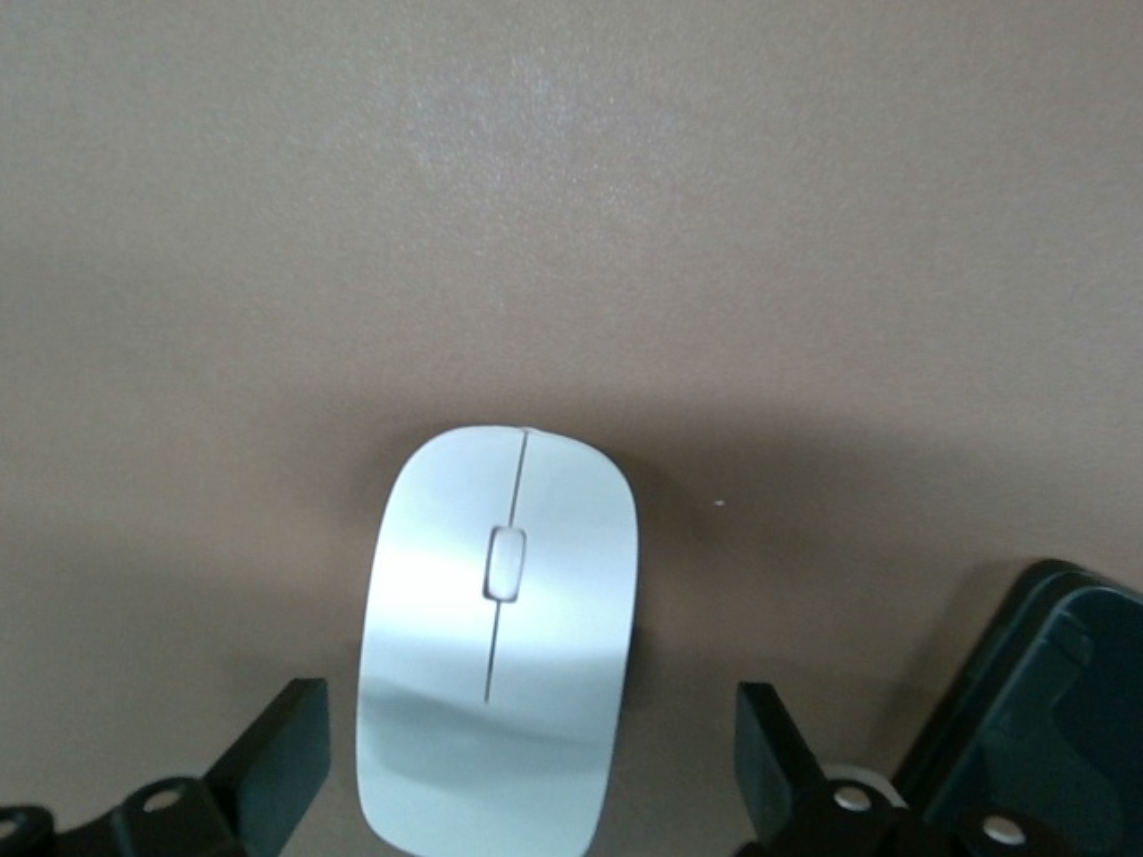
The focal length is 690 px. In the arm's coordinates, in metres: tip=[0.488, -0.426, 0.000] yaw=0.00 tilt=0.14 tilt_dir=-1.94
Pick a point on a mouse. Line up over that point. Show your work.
Mouse: pixel (497, 636)
Spot straight below the gripper: (533, 697)
Offset right in the picture ~ -0.006 m
Offset up in the picture ~ 0.024 m
Picture right, in the arm's axes = (cos(yaw), sin(yaw)) = (cos(0.00), sin(0.00)) = (1.000, 0.000)
Picture up, in the arm's axes = (-sin(yaw), cos(yaw)) = (0.000, 1.000)
Move = offset right * picture right + offset up * picture up = -0.006 * (1.000, 0.000) + 0.024 * (0.000, 1.000) = (-0.006, 0.024) m
Goal = tip + move = (0.488, -0.426) + (-0.006, 0.024) = (0.482, -0.402) m
Length of the move = sqrt((-0.006)**2 + 0.024**2) = 0.025 m
Lined up before moving (within 0.02 m)? 0.025 >= 0.02, so no
